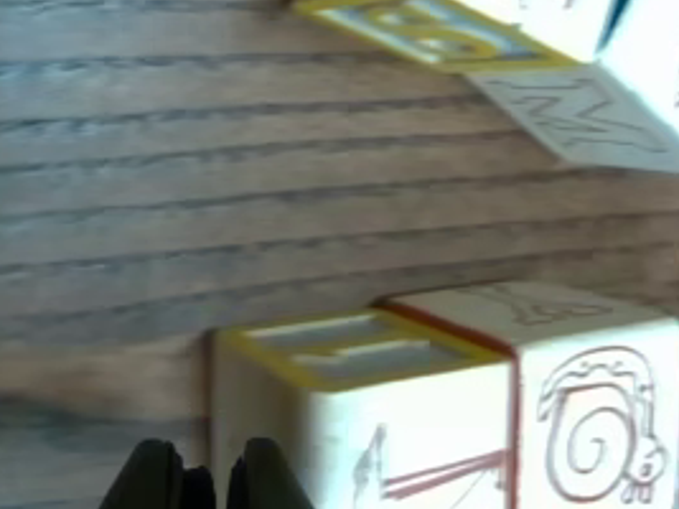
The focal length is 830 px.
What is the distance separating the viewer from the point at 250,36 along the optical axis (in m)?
0.115

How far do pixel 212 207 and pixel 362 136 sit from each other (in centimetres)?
2.7

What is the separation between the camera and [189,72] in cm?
11.1

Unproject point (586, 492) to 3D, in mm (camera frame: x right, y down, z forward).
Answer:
(32, 32, 121)

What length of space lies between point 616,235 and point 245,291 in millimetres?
76

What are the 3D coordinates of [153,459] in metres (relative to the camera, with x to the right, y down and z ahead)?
(-0.020, 0.021, 0.086)

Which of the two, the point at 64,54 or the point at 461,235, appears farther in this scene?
the point at 461,235

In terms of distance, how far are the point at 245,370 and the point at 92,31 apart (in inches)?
1.92

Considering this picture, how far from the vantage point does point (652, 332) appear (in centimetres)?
12.3

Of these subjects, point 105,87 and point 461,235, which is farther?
point 461,235

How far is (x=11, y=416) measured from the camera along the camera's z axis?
4.14 inches

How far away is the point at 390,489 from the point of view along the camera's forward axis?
0.336 feet

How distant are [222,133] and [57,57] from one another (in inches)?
1.01

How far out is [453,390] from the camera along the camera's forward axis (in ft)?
0.345

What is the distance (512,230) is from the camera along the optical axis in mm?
148

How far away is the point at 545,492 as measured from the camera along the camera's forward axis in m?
0.116

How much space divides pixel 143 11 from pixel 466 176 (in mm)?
61

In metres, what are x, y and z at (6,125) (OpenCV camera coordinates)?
(-0.042, -0.016, 0.098)

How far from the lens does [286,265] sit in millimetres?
125

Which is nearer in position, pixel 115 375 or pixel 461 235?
pixel 115 375

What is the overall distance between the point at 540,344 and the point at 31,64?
7.4cm
